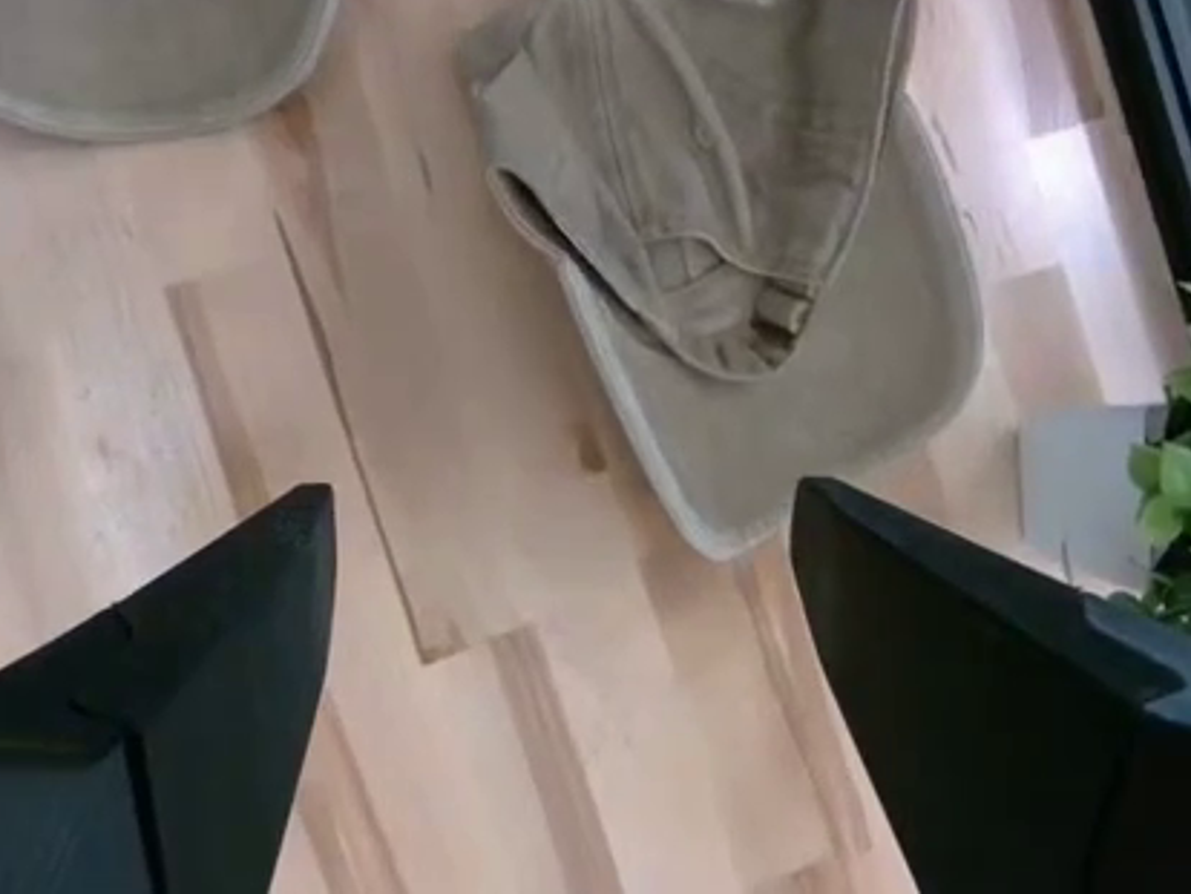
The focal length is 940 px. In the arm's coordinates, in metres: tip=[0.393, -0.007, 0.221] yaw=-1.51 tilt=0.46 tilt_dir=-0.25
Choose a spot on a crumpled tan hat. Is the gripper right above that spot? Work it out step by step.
Crumpled tan hat: pixel (735, 234)
Spot straight below the gripper: (427, 479)
Offset right in the picture ≈ 0.116 m
Offset up in the picture ≈ 0.093 m
Picture right, in the arm's axes = (cos(yaw), sin(yaw)) = (cos(-1.51), sin(-1.51)) = (0.061, -0.998)
Picture up, in the arm's axes = (-sin(yaw), cos(yaw)) = (0.998, 0.061)
Move = offset right × picture right + offset up × picture up = 0.116 × (0.061, -0.998) + 0.093 × (0.998, 0.061) = (0.100, -0.110) m
New position = tip + move = (0.393, -0.007) + (0.100, -0.110) = (0.493, -0.117) m
Distance to move = √(0.100² + (-0.110)²) = 0.149 m
Lined up (within 0.02 m)? 0.149 ≥ 0.02, so no
